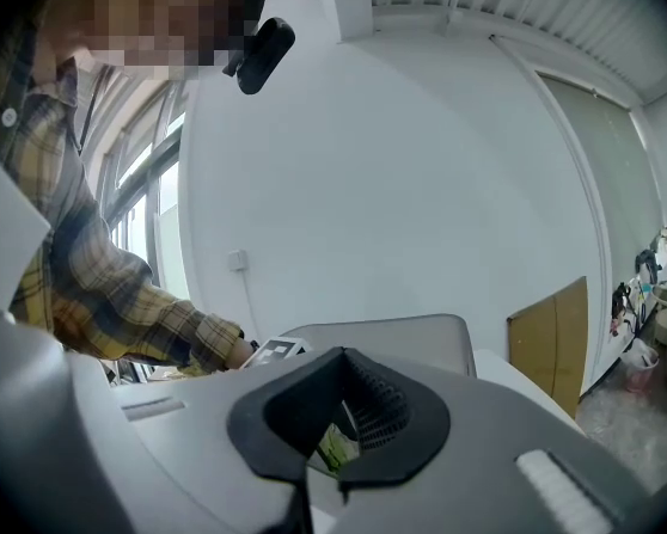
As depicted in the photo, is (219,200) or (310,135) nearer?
(310,135)

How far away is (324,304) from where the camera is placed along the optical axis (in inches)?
27.17

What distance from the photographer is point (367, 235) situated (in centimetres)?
64.6

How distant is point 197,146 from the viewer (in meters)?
0.80

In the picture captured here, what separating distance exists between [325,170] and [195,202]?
716mm

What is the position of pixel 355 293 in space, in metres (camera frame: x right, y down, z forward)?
(0.081, 0.098, 0.664)

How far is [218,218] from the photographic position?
77.7 cm

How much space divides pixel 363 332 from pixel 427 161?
66.0 centimetres

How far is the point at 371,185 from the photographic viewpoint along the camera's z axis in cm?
63.3

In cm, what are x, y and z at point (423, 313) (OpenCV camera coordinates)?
(33.2, 17.5, 61.5)

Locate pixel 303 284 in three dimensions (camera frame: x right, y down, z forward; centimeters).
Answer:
(-11.9, 7.0, 70.4)

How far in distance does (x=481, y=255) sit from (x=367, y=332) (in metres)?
0.56

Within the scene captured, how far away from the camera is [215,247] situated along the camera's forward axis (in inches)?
30.88

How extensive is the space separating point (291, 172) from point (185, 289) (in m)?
1.27

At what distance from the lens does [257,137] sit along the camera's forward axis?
2.366ft

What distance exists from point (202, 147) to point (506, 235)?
1.56m

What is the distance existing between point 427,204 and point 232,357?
27.94 inches

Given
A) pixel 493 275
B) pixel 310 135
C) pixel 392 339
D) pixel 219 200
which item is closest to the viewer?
pixel 392 339

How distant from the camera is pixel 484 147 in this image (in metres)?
0.53

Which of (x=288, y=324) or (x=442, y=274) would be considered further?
(x=288, y=324)

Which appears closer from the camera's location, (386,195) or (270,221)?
(386,195)

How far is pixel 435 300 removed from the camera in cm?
60.6

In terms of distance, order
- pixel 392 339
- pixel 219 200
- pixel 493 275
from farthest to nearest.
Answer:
1. pixel 219 200
2. pixel 493 275
3. pixel 392 339
